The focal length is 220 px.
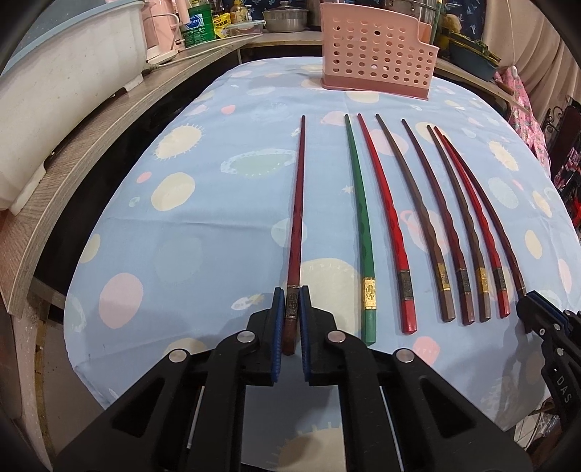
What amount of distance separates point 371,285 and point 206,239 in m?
0.116

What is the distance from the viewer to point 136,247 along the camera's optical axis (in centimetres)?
15.3

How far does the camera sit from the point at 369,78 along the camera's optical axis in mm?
261

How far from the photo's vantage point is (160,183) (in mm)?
192

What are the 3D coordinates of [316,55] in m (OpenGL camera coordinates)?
(0.076, 0.542, -0.508)

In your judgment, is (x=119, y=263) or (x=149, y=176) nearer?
(x=119, y=263)

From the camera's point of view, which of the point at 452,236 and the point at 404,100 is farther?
the point at 404,100

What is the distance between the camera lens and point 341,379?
6.3 cm

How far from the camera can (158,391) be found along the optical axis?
49 mm

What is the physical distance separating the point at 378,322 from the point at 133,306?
0.165 m

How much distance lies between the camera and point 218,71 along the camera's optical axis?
0.400 m

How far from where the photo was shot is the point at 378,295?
0.408 ft

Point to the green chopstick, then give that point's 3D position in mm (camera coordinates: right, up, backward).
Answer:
(359, 218), at (49, 12, -154)

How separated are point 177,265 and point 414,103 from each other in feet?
1.202

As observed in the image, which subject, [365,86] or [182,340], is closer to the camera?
[182,340]

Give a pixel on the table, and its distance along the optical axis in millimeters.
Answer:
(174, 254), 148 millimeters

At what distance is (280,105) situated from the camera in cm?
25.7

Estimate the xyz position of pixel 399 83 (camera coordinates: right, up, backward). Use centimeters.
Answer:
(16.9, 23.7, -25.8)

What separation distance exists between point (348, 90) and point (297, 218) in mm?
253

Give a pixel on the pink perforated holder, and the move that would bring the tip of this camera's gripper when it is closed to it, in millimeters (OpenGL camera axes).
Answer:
[377, 61], offset (127, 289, -104)
